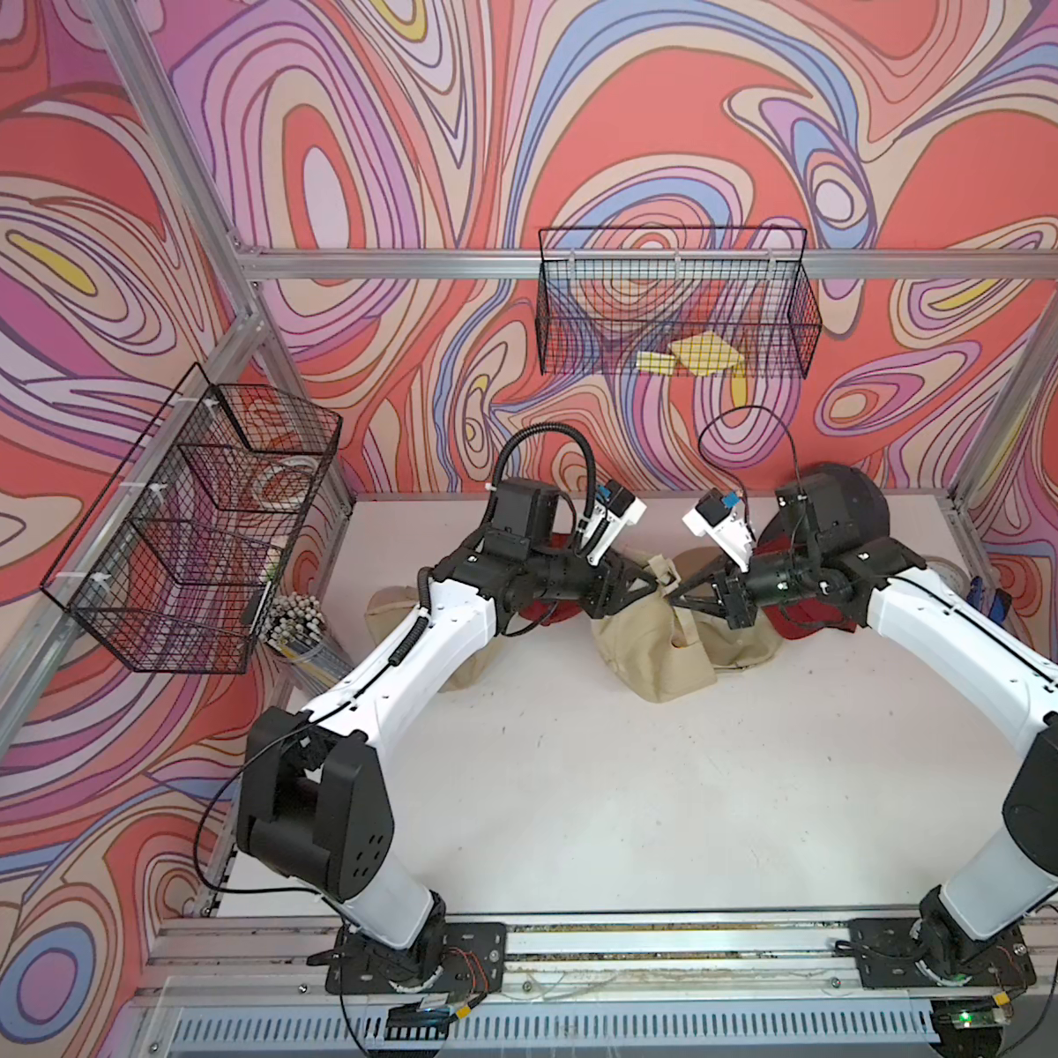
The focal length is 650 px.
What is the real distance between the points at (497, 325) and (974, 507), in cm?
94.5
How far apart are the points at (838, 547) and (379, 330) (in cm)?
77.8
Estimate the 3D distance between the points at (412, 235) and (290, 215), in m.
0.158
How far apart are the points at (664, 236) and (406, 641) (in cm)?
69.9
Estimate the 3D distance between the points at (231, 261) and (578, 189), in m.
0.484
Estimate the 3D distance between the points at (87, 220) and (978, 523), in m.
1.383
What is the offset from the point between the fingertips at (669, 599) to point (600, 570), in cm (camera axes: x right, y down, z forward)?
-8.0, -3.6, -6.7
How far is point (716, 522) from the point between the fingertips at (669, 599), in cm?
12.3
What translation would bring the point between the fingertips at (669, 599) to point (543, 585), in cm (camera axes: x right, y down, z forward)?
-14.1, -2.0, -8.0
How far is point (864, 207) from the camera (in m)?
0.886
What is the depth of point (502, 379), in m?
1.079
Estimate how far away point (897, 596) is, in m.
0.573
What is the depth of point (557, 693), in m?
0.978
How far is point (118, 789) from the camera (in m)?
0.722
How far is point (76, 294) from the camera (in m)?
0.658
